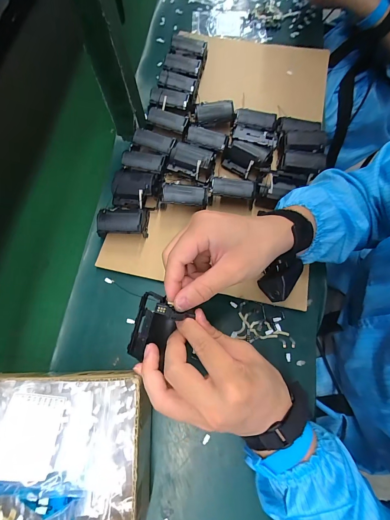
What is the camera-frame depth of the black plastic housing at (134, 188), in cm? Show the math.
Opposite edges: (111, 188), (161, 188)
Physical size across the line of sight ≈ 7.6 cm
Size in the image = 161 - 111 = 50 px
Focal length ≈ 280 px
Depth = focal length × physical size / size in the image = 280 × 7.6 / 50 = 42.6 cm
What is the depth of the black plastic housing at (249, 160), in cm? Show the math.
Opposite edges: (222, 153), (269, 167)
Physical size across the line of sight ≈ 7.8 cm
Size in the image = √((269 - 222)² + (167 - 153)²) = 49 px
Depth = focal length × physical size / size in the image = 280 × 7.8 / 49 = 44.6 cm
